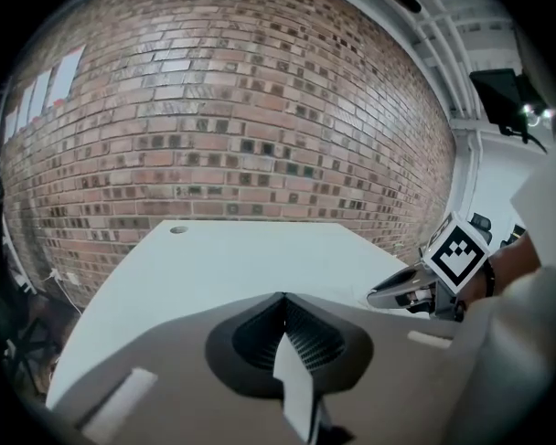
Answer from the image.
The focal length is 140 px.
Determine whether the spot at pixel (354, 195) or the brick wall at pixel (246, 111) is closer to the camera. Format: JSON
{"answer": "brick wall at pixel (246, 111)"}
Relative to the camera, is the spot at pixel (197, 196) farther off than the spot at pixel (276, 250)? Format: JSON
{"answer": true}
Does the spot at pixel (205, 174) lie farther from the camera than the spot at pixel (212, 273)? Format: JSON
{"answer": true}
I'd like the distance from the camera to the spot at pixel (261, 242). Answer in mm. Format: JSON
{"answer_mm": 402}
Tell me how far into the scene the spot at pixel (249, 100) sits, measured from the camera. Answer in mm. Format: JSON
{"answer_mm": 395}
